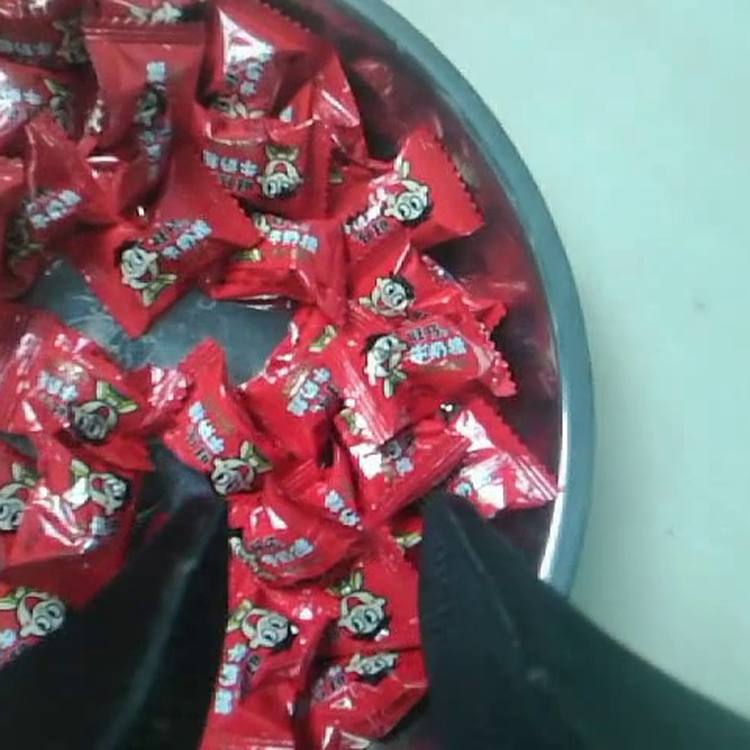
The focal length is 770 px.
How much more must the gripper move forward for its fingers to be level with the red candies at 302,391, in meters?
About 0.074 meters along the axis.
